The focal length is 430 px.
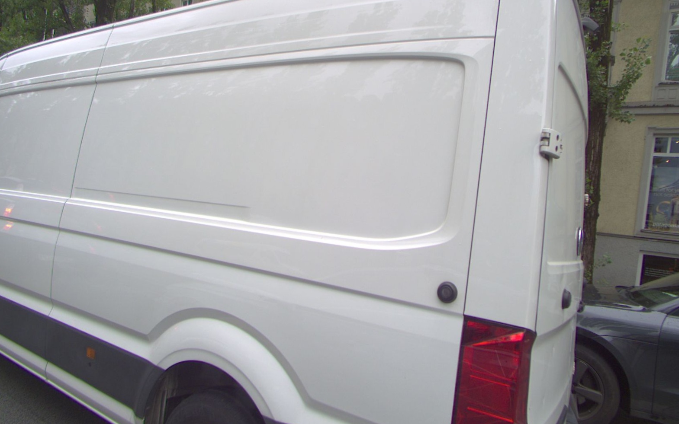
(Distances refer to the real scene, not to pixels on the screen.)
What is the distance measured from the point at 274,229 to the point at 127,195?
1039 mm

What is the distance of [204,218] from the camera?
1.98 m

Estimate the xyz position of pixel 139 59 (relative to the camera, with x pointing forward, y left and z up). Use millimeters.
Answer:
(2484, 1128, 829)

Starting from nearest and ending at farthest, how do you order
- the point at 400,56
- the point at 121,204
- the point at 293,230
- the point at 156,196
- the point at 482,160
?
the point at 400,56 → the point at 482,160 → the point at 293,230 → the point at 156,196 → the point at 121,204

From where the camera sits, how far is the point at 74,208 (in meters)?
2.54

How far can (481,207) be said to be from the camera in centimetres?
135

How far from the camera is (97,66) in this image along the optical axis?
2.66 meters

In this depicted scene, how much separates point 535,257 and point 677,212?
14.8 m

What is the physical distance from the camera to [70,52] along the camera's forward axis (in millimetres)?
2961

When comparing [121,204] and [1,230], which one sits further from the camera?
[1,230]

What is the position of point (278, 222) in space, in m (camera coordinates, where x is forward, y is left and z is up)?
(1.53, 0.22, -0.04)

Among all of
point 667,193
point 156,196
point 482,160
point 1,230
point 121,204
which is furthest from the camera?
point 667,193

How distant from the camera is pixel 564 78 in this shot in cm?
130

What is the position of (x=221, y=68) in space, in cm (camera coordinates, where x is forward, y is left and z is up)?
(210, 56, 66)

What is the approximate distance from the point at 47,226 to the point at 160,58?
1.23 metres

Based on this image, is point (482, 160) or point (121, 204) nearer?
point (482, 160)

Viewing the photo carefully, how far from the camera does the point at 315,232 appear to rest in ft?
5.54

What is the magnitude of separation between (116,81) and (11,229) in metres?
1.27

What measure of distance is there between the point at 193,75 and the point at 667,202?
15.3m

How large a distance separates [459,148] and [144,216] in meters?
1.58

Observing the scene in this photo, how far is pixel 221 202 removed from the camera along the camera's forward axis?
1860mm

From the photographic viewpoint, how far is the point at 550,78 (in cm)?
124
